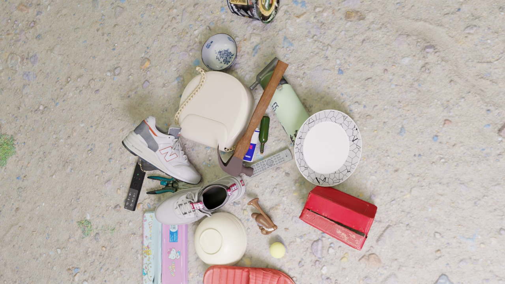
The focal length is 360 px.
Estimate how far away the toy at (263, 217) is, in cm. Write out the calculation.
Edges: (250, 200), (271, 232)
Physical size across the view ≈ 10.2 cm
Apparent size = √((271 - 250)² + (232 - 200)²) = 38 px
Distance = focal length × physical size / apparent size = 360 × 10.2 / 38 = 96.6 cm
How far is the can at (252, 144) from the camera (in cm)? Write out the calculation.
Edges: (258, 127), (246, 161)
Physical size across the view ≈ 9.9 cm
Apparent size = √((258 - 246)² + (161 - 127)²) = 36 px
Distance = focal length × physical size / apparent size = 360 × 9.9 / 36 = 99.0 cm
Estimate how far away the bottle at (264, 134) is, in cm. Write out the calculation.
Edges: (265, 115), (261, 154)
Physical size across the view ≈ 10.8 cm
Apparent size = √((265 - 261)² + (154 - 115)²) = 39 px
Distance = focal length × physical size / apparent size = 360 × 10.8 / 39 = 99.7 cm
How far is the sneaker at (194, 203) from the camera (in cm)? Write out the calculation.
Edges: (155, 215), (245, 188)
Physical size across the view ≈ 24.9 cm
Apparent size = √((245 - 155)² + (215 - 188)²) = 94 px
Distance = focal length × physical size / apparent size = 360 × 24.9 / 94 = 95.4 cm
